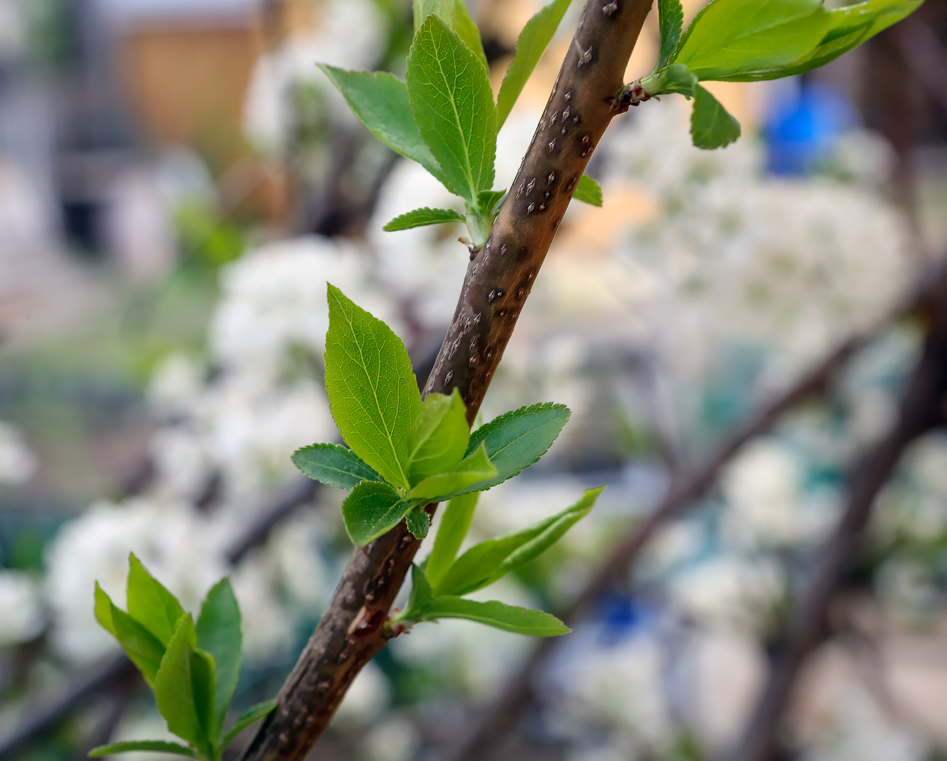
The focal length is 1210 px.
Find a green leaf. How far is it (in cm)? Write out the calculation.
Location: (369, 387)
Opposite edges: (331, 285), (398, 486)
Apparent span = sqrt((398 - 331)^2 + (486 - 285)^2) = 212 px
Physical span: about 3.6 cm
Distance = focal length * physical span / apparent span = 1210 * 3.6 / 212 = 20.5 cm
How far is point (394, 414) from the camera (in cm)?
20.8
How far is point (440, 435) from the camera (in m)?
0.20
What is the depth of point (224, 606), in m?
0.26
